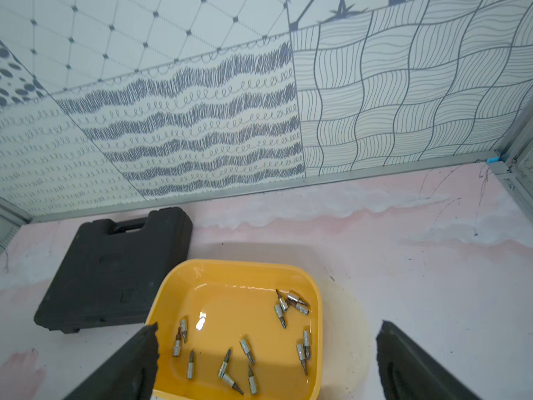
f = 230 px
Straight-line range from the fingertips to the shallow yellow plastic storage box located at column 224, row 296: 31.9 centimeters.
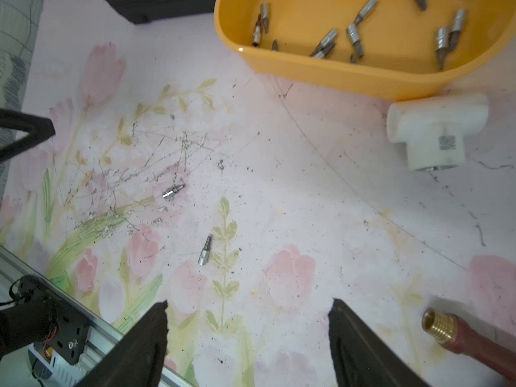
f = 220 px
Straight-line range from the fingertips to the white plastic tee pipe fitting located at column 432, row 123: 19.8 centimeters.
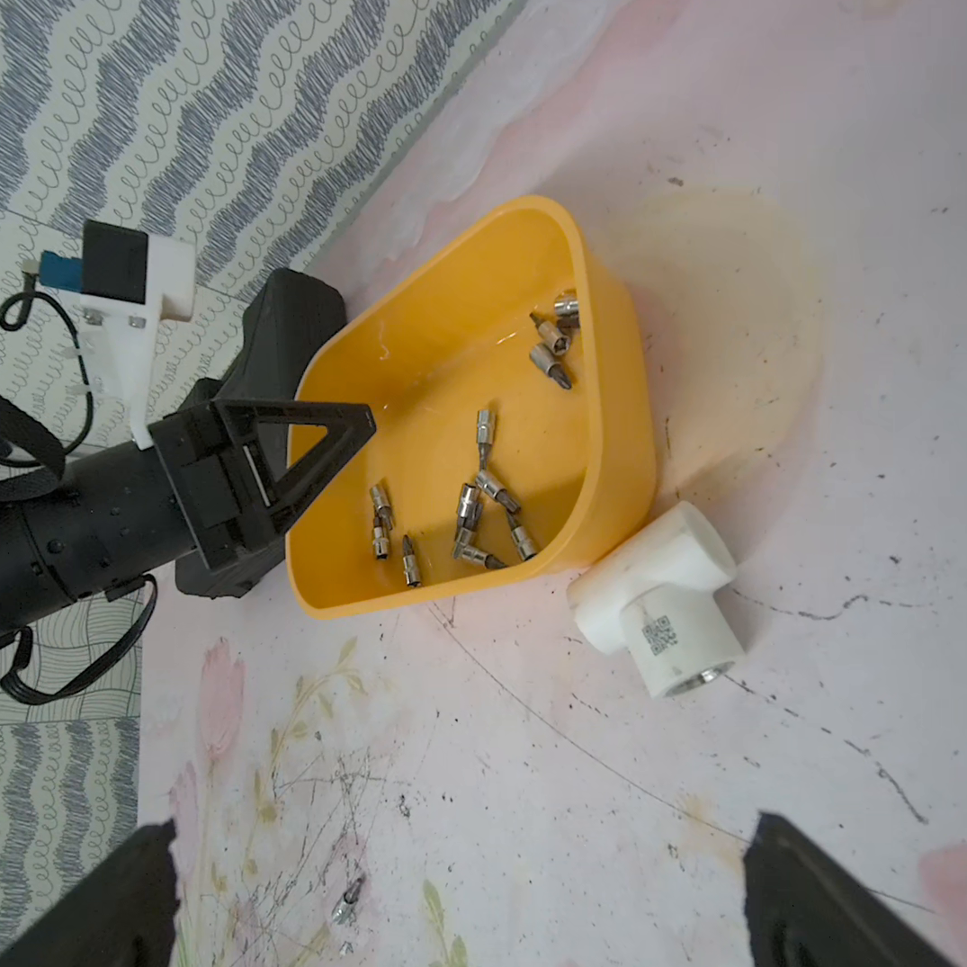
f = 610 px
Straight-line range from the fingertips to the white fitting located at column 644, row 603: 15.5 centimeters.
